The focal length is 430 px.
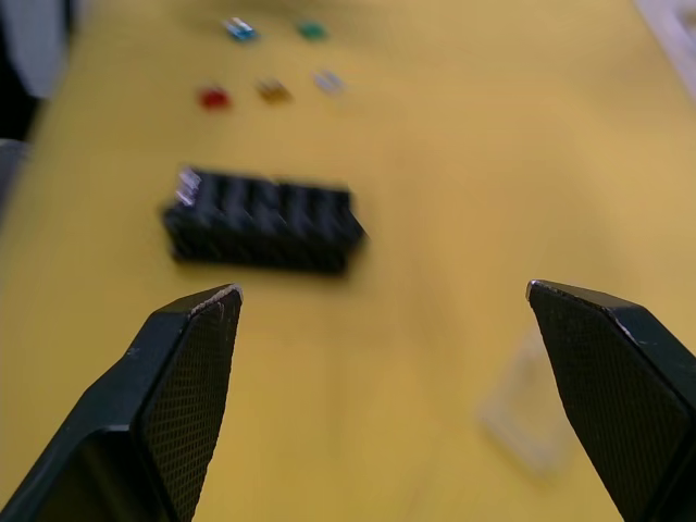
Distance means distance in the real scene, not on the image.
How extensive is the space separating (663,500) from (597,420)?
0.016 metres

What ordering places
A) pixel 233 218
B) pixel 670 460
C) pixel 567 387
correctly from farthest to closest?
pixel 233 218 > pixel 567 387 > pixel 670 460

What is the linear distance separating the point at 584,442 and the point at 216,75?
11.73 inches

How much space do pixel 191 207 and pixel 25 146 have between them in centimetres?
12.6

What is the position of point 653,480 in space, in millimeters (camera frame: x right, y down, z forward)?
(46, 33, 63)

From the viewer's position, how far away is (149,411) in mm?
57

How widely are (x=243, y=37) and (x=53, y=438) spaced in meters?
0.320

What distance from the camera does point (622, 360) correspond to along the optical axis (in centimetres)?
6.8

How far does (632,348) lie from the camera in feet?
0.217

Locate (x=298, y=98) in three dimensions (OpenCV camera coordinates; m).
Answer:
(-0.034, -0.112, 0.291)

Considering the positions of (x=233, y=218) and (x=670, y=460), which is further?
(x=233, y=218)

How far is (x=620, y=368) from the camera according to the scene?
0.069 metres

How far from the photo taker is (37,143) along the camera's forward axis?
24.2 cm

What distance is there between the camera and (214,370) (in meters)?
0.084

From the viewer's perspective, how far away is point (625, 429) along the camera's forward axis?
68 millimetres

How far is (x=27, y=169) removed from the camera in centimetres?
23.2

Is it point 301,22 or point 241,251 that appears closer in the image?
point 241,251

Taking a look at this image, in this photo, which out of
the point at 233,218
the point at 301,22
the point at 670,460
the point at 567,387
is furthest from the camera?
the point at 301,22

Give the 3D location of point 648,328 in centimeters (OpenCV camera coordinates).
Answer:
(5.0, 1.1, 6.9)

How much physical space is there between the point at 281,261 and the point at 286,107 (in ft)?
0.415

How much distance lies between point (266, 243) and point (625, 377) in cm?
16.4

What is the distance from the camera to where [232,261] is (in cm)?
21.6
